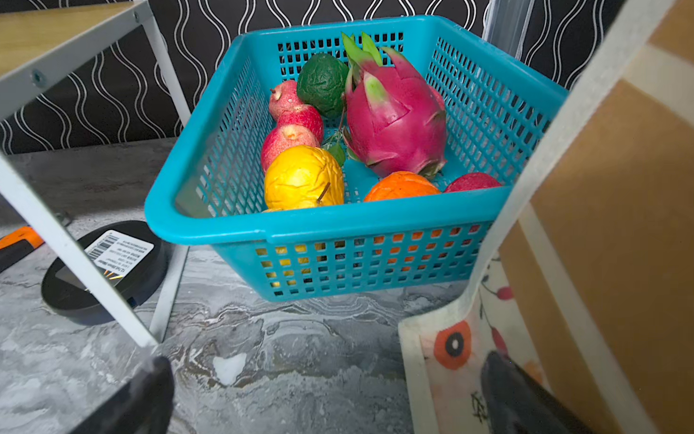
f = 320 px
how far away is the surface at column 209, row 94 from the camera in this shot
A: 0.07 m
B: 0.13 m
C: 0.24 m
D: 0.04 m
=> C
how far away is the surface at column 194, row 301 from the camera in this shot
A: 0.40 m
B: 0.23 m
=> B
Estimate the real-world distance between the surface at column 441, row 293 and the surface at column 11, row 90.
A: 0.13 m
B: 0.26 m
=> B
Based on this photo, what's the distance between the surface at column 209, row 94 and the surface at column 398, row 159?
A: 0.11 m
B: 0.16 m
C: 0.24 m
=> B
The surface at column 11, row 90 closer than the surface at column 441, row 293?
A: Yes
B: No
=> A
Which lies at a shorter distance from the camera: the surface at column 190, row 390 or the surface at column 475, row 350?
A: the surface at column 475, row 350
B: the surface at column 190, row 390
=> A
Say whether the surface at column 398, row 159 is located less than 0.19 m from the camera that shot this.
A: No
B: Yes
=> A
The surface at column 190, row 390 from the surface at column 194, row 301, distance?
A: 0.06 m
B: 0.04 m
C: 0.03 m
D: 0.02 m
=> A
